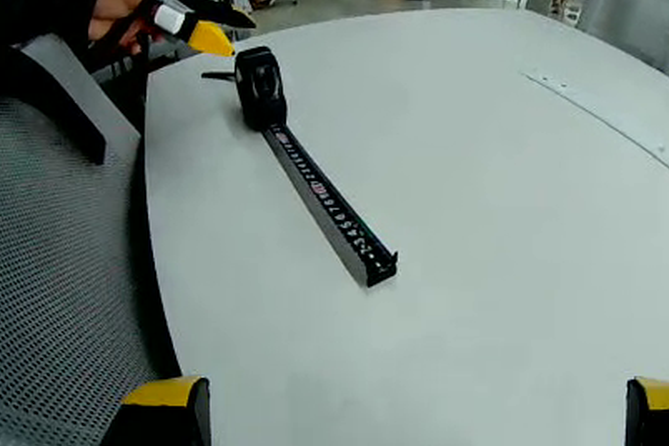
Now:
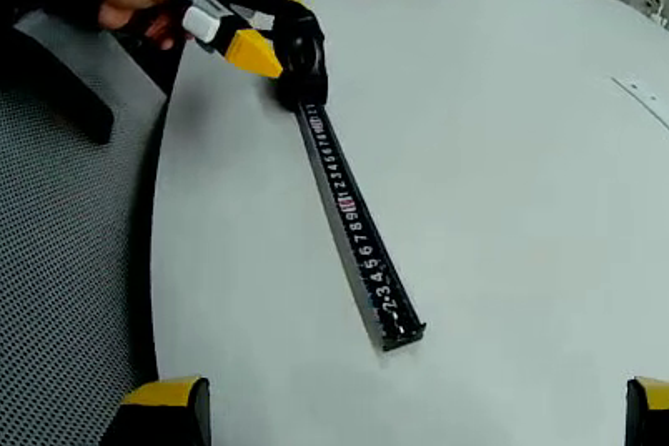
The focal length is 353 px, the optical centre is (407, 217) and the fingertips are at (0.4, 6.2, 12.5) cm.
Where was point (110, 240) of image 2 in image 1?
[115, 245]
